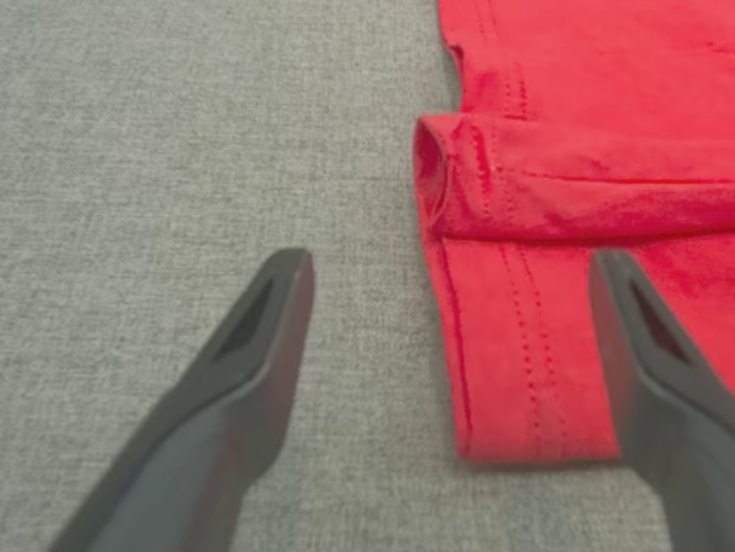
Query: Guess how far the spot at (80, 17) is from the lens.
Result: I'd estimate 21.9 centimetres.
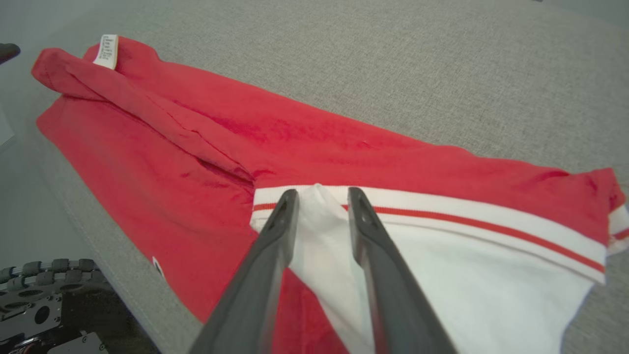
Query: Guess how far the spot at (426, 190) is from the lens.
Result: I'd estimate 12.7 centimetres.
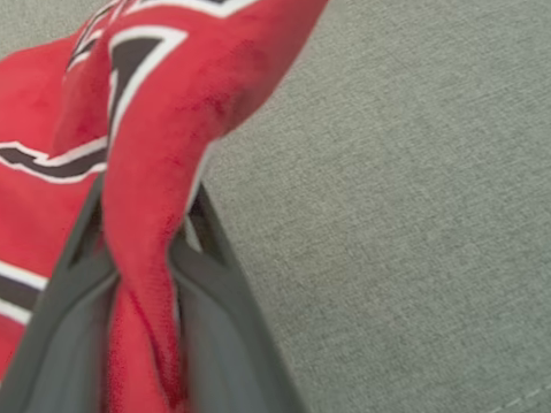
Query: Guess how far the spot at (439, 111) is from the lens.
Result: I'd estimate 24.5 centimetres.
